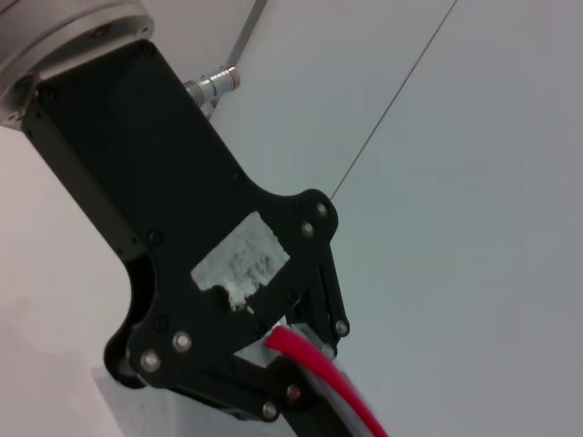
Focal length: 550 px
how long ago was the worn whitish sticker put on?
The photo doesn't show when the sticker was applied, so I can't tell.
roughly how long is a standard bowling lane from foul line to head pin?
It's about 18.3 metres, or 60 feet.
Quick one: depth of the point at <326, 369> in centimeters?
11.1
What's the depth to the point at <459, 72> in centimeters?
34.9
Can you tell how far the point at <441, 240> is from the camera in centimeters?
34.4
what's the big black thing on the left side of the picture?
a robot gripper
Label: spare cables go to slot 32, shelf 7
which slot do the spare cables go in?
slot 32
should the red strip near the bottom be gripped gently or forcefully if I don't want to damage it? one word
Gently
